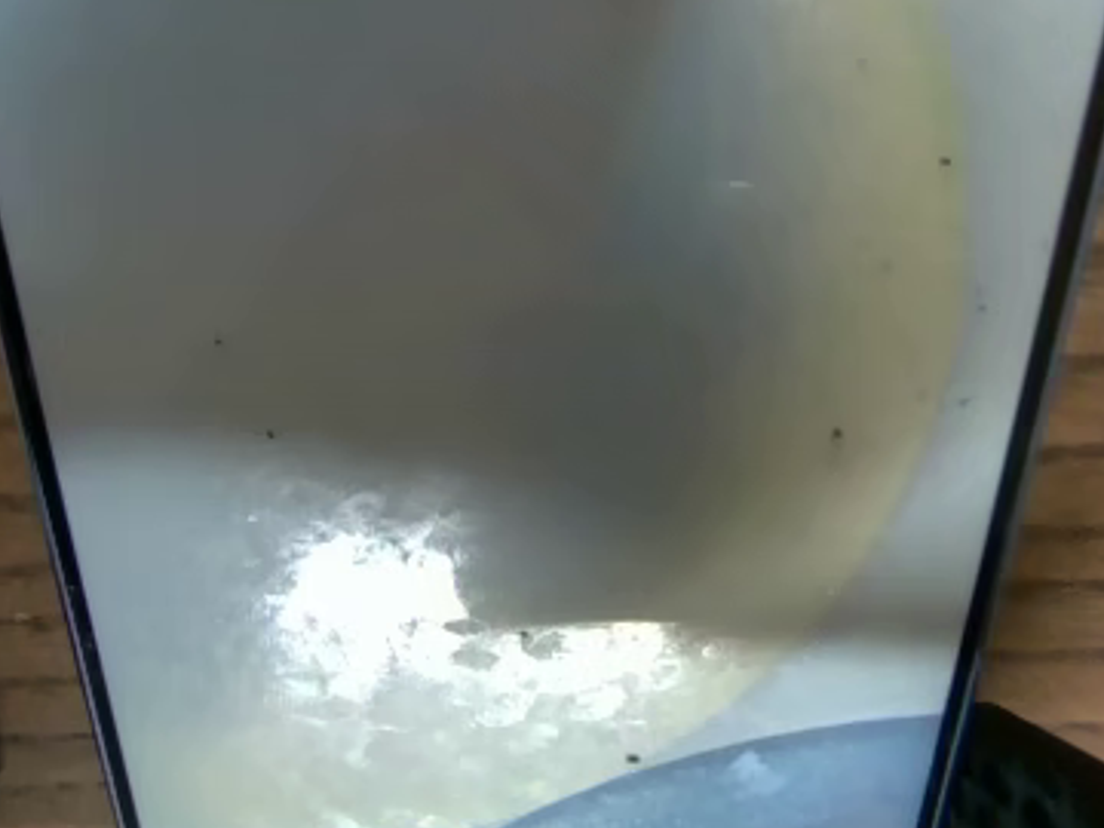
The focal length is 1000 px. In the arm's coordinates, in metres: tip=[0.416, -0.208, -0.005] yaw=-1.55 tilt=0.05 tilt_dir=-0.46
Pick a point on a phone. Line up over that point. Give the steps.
Phone: pixel (538, 161)
Spot straight below the gripper: (452, 744)
Gap right in the picture ≈ 0.006 m
Gap up in the picture ≈ 0.055 m
Picture right, in the arm's axes = (cos(yaw), sin(yaw)) = (cos(-1.55), sin(-1.55)) = (0.021, -1.000)
Picture up, in the arm's axes = (-sin(yaw), cos(yaw)) = (1.000, 0.021)
Move = gap right × picture right + gap up × picture up = 0.006 × (0.021, -1.000) + 0.055 × (1.000, 0.021) = (0.055, -0.005) m
Target = tip + move = (0.416, -0.208) + (0.055, -0.005) = (0.471, -0.213) m
Distance to move = √(0.055² + (-0.005)²) = 0.055 m
Lined up before the move (within 0.02 m)? 0.055 ≥ 0.02, so no
